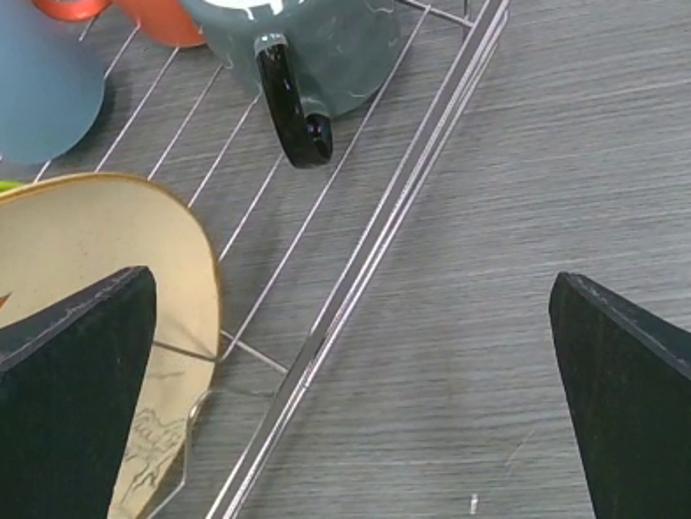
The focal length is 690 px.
- In the actual world, the spot at pixel (477,312) is how far from the spot at pixel (41,219)? Roughly is fine. Reply in plain English.
- That's roughly 8 inches.
- Is the spot at pixel (690,305) less than 8.5 inches away from where the picture was taken? True or false?
- false
- The spot at pixel (477,312) or the spot at pixel (27,365), which one's closer? Reply in plain English.
- The closer one is the spot at pixel (27,365).
- How far is the spot at pixel (248,43) to the spot at pixel (199,13)? Roughly is fine. Reply in plain English.
- Straight line: 1 inch.
- The spot at pixel (248,43) — depth? Roughly is fine. Reply in plain English.
- 11 inches or so.
- I'd like the distance from the camera to the spot at pixel (199,13). Roughly is fine. Reply in plain English.
- Looks like 11 inches.
- Determine the additional camera distance of the spot at pixel (211,261) over the spot at pixel (41,219). Roughly is fine. Reply in plain English.
- 3 inches.
